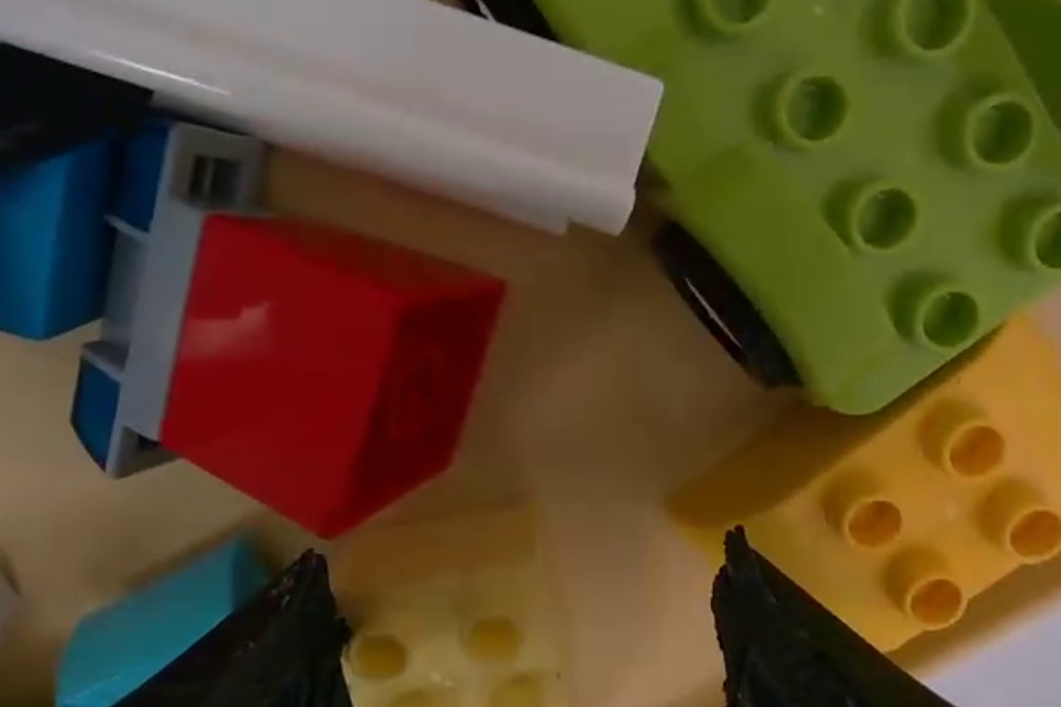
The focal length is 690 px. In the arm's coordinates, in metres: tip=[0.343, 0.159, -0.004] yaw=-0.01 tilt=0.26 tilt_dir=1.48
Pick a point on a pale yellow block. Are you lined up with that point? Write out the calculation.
Pale yellow block: pixel (446, 662)
Going straight down, the gripper lands at: (515, 579)
Offset right in the picture ≈ -0.010 m
Offset up in the picture ≈ -0.011 m
Picture right, in the arm's axes = (cos(yaw), sin(yaw)) = (cos(-0.01), sin(-0.01)) = (1.000, -0.010)
Picture up, in the arm's axes = (-sin(yaw), cos(yaw)) = (0.010, 1.000)
Move = offset right × picture right + offset up × picture up = -0.010 × (1.000, -0.010) + (-0.011) × (0.010, 1.000) = (-0.010, -0.011) m
New position = tip + move = (0.343, 0.159) + (-0.010, -0.011) = (0.333, 0.148) m
Distance to move = √((-0.010)² + (-0.011)²) = 0.015 m
Lined up (within 0.02 m)? 0.015 < 0.02, so yes
